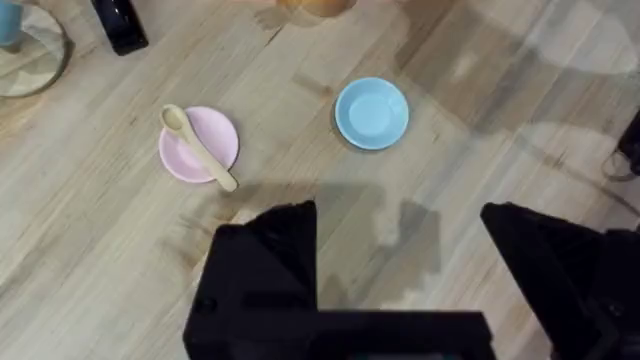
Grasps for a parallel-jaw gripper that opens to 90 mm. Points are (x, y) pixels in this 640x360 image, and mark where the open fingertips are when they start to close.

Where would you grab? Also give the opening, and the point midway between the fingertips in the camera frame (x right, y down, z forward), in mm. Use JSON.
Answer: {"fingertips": [[336, 92], [403, 140]], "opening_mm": 90, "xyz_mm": [58, -73, 397]}

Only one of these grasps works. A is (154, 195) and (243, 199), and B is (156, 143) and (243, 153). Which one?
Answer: B

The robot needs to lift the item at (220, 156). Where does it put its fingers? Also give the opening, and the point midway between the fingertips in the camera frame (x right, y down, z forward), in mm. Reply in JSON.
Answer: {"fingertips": [[173, 181], [231, 116]], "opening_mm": 90, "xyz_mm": [-119, -37, 379]}

